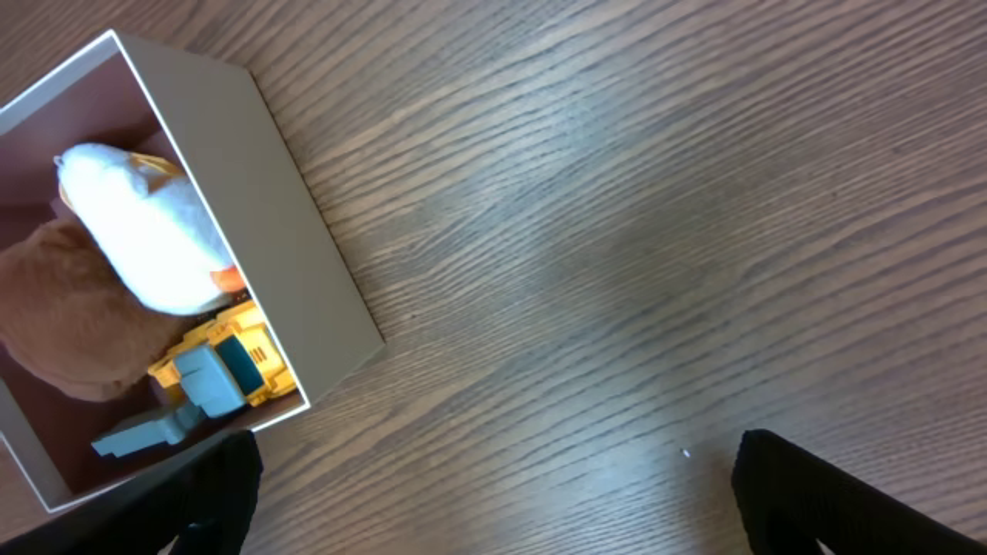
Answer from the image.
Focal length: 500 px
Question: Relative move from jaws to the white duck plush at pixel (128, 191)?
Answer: 19 cm to the left; 0 cm up; 18 cm forward

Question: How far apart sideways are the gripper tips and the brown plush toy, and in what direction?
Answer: 22 cm to the left

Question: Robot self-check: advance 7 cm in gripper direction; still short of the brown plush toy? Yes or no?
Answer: Yes

